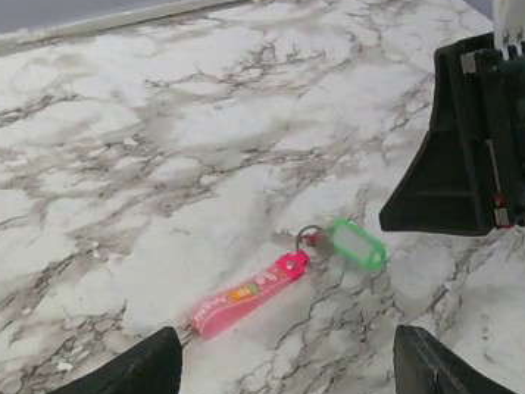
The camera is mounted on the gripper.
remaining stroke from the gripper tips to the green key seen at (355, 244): 22.1 cm.
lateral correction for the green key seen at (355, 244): Right.
